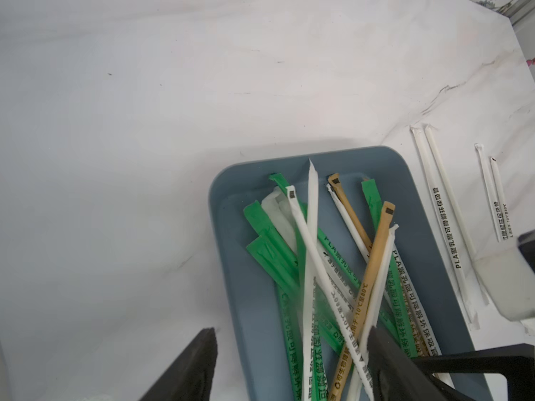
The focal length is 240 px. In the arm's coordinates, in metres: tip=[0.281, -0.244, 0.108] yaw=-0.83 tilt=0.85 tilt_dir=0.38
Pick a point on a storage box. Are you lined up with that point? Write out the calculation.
Storage box: at (250, 325)
Spot straight below the gripper: (246, 319)
Gap right in the picture ≈ 0.003 m
Gap up in the picture ≈ -0.004 m
Picture right, in the arm's axes = (cos(yaw), sin(yaw)) = (cos(-0.83), sin(-0.83)) = (0.675, -0.738)
Picture up, in the arm's axes = (-sin(yaw), cos(yaw)) = (0.738, 0.675)
Move = gap right * picture right + gap up * picture up = 0.003 * (0.675, -0.738) + (-0.004) * (0.738, 0.675) = (-0.001, -0.005) m
Goal = tip + move = (0.281, -0.244) + (-0.001, -0.005) = (0.280, -0.249) m
Length of the move = sqrt((-0.001)^2 + (-0.005)^2) = 0.005 m
Lined up (within 0.02 m)? 0.005 < 0.02, so yes
